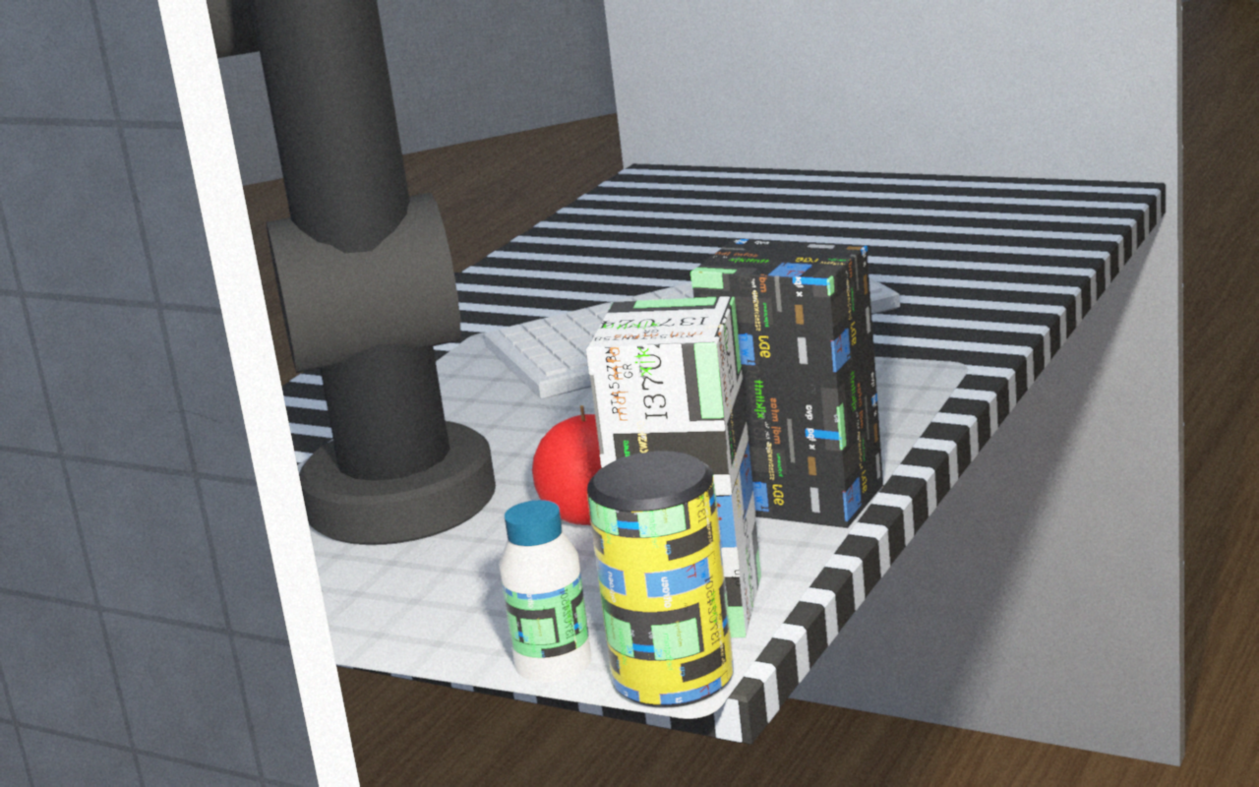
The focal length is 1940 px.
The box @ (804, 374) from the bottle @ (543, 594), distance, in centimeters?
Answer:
Somewhere around 22.6cm.
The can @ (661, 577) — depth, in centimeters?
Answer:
The depth is 98.7cm.
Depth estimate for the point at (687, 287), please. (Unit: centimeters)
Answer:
Looks like 157.5cm.
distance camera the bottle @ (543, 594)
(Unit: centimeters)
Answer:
Roughly 103.9cm.
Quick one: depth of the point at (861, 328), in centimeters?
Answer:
Around 117.7cm.
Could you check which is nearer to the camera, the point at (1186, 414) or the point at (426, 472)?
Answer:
It's the point at (426, 472).
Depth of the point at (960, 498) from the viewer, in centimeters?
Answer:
Roughly 197.0cm from the viewpoint.
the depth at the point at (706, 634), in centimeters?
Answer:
Somewhere near 100.8cm.
